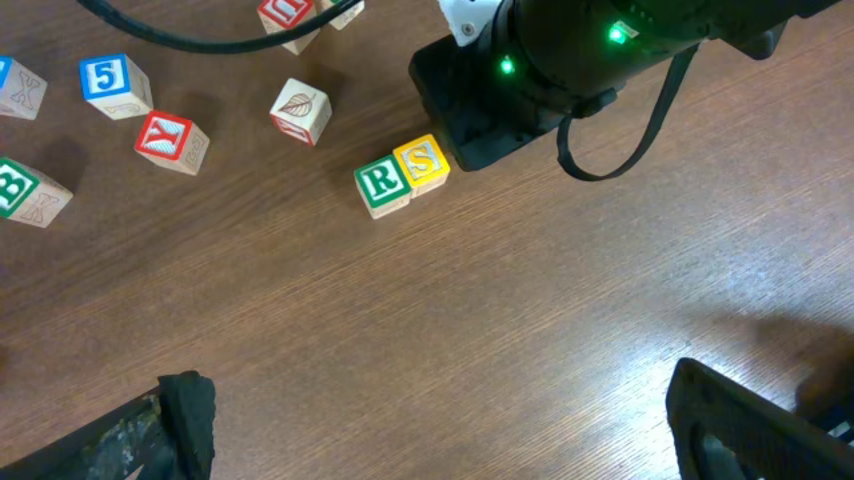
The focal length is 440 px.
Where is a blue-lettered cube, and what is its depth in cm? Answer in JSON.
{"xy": [114, 80], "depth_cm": 29.0}
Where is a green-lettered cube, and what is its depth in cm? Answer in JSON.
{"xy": [380, 179], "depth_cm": 29.4}
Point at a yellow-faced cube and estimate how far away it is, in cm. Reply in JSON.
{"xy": [424, 167], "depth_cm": 29.8}
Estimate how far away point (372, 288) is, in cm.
31.1
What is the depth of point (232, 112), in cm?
32.5
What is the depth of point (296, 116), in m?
0.296
